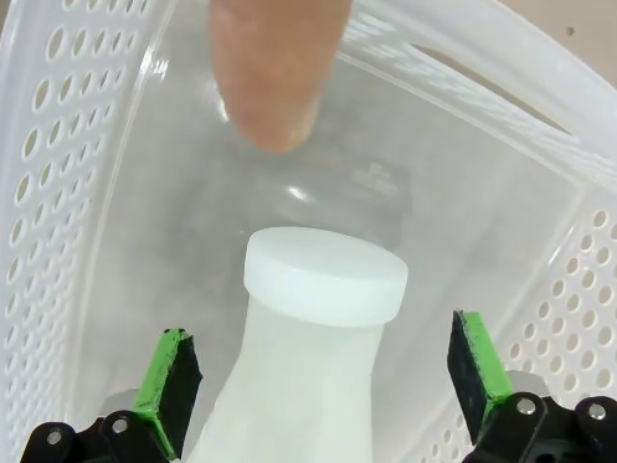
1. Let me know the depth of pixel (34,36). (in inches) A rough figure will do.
3 inches
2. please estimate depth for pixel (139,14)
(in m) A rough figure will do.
0.12 meters
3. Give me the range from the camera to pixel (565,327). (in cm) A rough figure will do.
17 centimeters
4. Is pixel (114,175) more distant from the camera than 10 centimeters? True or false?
true
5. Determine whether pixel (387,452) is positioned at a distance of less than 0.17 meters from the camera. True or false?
false
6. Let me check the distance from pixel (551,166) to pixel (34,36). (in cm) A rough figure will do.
18 centimeters
